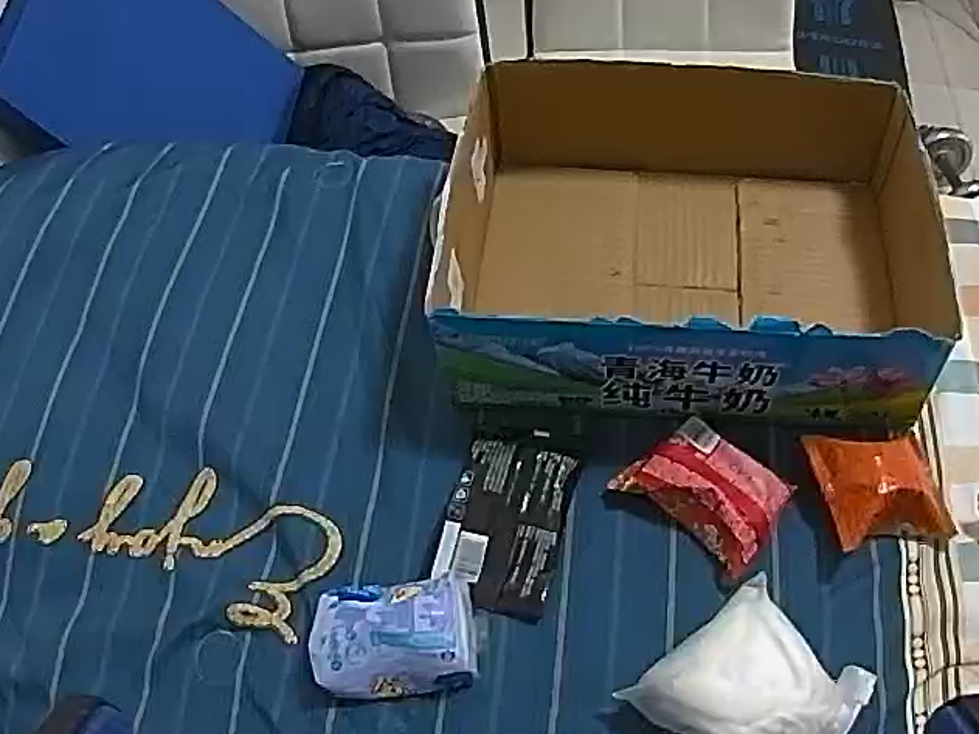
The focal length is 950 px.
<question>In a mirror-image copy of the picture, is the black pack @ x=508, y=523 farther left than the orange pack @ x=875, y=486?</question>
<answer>no</answer>
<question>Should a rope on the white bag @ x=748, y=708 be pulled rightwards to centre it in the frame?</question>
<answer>no</answer>
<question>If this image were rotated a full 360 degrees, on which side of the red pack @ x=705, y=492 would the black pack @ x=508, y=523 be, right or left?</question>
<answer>left</answer>
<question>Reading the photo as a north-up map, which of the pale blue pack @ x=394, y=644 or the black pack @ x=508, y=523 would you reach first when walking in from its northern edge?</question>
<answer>the black pack</answer>
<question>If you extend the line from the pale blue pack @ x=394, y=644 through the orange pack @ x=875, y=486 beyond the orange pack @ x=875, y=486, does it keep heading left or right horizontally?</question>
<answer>right</answer>
